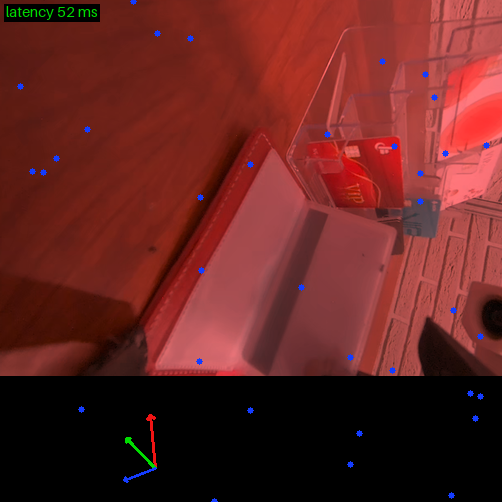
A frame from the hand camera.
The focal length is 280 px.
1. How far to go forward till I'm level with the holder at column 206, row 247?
About 26 mm along the axis.
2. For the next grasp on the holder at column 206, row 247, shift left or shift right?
Going by the photo, left.
